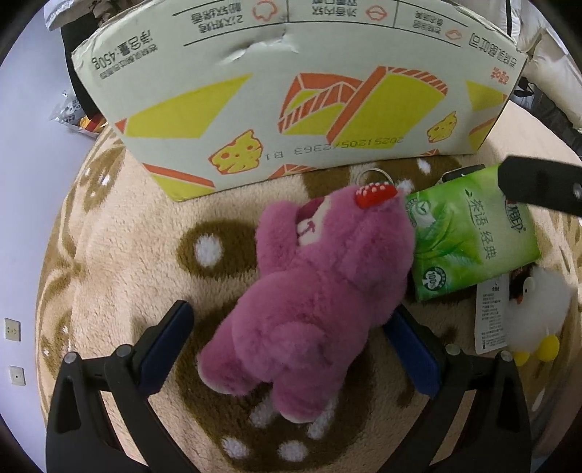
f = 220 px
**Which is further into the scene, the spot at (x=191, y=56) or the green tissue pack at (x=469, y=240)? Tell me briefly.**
The green tissue pack at (x=469, y=240) lies farther out.

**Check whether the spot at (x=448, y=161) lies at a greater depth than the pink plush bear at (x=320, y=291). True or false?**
True

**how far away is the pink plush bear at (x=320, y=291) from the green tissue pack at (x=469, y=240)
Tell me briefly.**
Somewhere around 7.4 centimetres.

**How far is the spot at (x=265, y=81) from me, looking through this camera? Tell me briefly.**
7.0 centimetres from the camera.

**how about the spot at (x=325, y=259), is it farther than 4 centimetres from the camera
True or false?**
True

